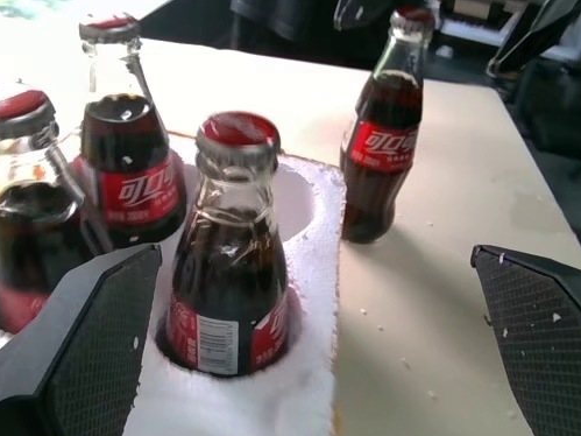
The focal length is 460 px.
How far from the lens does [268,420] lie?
0.512ft

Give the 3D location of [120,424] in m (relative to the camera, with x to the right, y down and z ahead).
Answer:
(-0.029, 0.035, 0.076)

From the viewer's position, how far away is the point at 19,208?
6.09 inches

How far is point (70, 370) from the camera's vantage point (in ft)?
0.198

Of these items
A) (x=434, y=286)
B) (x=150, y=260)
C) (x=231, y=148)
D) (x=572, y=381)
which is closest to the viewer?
(x=572, y=381)

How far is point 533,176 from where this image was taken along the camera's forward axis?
0.491m

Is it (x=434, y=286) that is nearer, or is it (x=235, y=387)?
(x=235, y=387)

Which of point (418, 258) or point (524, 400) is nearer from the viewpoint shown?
point (524, 400)

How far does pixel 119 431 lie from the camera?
0.249 feet

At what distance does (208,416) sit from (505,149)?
48.2cm

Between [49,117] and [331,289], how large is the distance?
5.03 inches

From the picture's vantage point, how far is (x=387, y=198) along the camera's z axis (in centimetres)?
35.4

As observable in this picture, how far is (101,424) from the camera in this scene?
2.71 inches

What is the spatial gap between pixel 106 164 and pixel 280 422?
14.4 cm

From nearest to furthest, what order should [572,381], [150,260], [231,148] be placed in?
[572,381]
[150,260]
[231,148]

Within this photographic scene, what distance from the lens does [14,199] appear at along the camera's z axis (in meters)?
0.154

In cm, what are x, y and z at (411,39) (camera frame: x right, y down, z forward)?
(7.6, -11.2, 29.2)

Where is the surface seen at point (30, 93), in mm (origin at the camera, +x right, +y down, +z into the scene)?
(-87, -42, 151)

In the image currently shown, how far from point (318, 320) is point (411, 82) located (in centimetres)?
19.0

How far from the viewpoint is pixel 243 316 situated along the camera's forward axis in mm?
162

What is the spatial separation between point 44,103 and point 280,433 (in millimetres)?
136

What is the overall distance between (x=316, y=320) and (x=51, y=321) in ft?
0.439

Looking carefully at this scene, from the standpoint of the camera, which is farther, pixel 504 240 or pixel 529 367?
pixel 504 240
